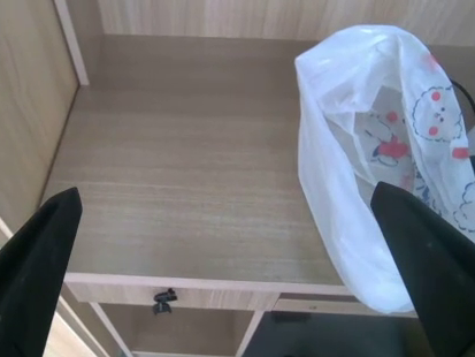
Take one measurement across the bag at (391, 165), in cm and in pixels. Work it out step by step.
Physical size ≈ 19.0 cm
Endpoints: (303, 188), (467, 146)
Size in the image = √((467 - 303)² + (188 - 146)²) = 169 px
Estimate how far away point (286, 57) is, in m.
0.64
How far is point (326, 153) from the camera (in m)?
0.39
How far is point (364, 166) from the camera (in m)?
0.50
